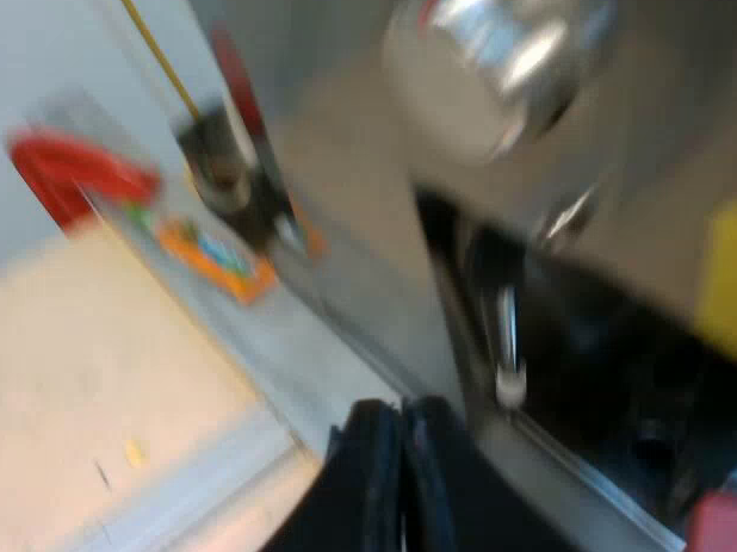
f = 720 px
the espresso machine at pixel 370,254 observed depth: 30 cm.
the thin metal tube at pixel 509,337 observed depth: 28 cm.
point 35,466 observed depth: 43 cm.
point 291,191 observed depth: 34 cm.
the shiny round knob at pixel 502,51 observed depth: 14 cm.
